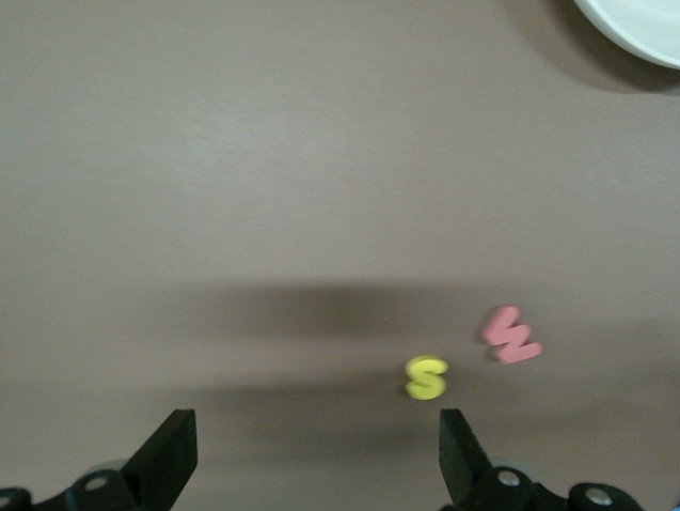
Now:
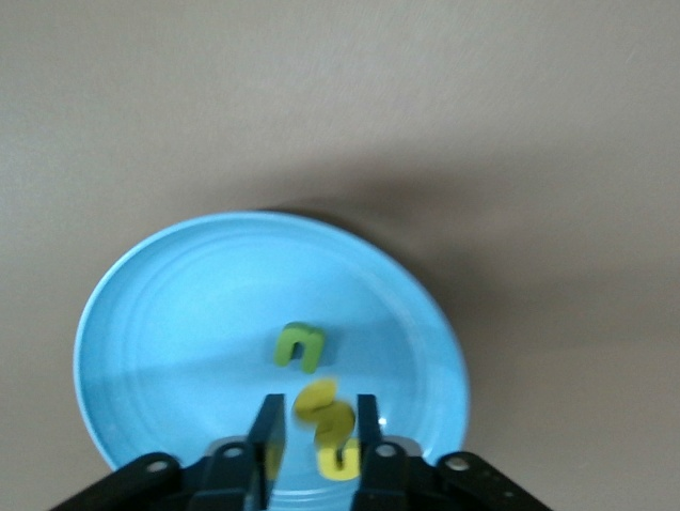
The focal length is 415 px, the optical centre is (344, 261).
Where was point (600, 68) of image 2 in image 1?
[63, 114]
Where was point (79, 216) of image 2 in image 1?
out of view
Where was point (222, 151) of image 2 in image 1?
out of view
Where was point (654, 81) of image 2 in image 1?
[106, 135]
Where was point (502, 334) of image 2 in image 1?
out of view
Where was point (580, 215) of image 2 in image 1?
[46, 230]
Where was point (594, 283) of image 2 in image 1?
[58, 295]
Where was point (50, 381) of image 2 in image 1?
out of view
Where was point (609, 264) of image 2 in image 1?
[71, 280]
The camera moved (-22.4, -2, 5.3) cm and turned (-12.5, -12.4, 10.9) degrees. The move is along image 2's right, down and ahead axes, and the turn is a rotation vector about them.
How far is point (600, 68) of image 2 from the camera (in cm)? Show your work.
In image 1: (63, 114)
Lens distortion: small
Corrected for the turn = (63, 114) rotated by (12.5, 12.4, -10.9) degrees = (132, 77)
Disparity in x = 132 - 600 = -468 px
Pixels from centre = 132 - 344 = -212 px
Depth = (focal length × move right - pixels from centre × move ahead) / disparity = (415 × (-22.4) - (-212) × 5.3) / (-468) = (-9296 - (-1123.6)) / (-468) = -8172.4 / (-468) = 17.5 cm
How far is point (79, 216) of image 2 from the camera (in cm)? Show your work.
In image 1: out of view, so can't triangulate
Estimated depth ≈ 20.8 cm
